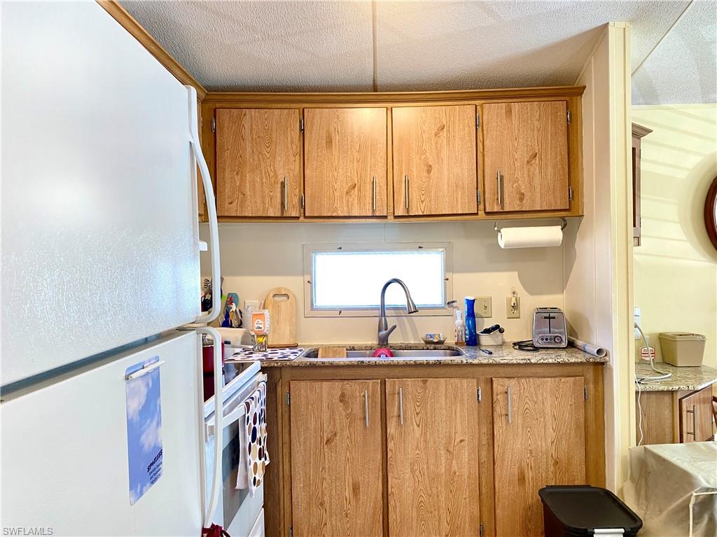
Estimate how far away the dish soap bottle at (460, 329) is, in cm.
281.7
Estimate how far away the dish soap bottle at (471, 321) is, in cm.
282.7
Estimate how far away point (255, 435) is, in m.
2.042
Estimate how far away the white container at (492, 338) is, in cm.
284.7
